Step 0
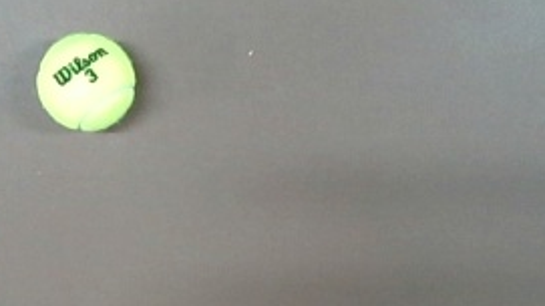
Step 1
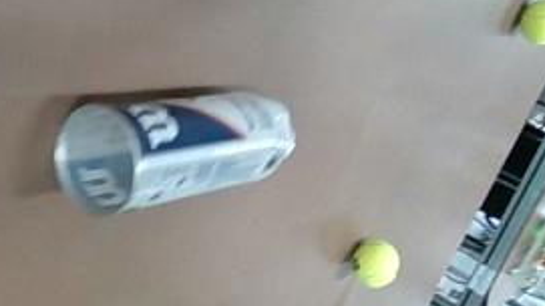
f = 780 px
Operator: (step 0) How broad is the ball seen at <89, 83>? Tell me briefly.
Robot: It's about 7.0 cm across.
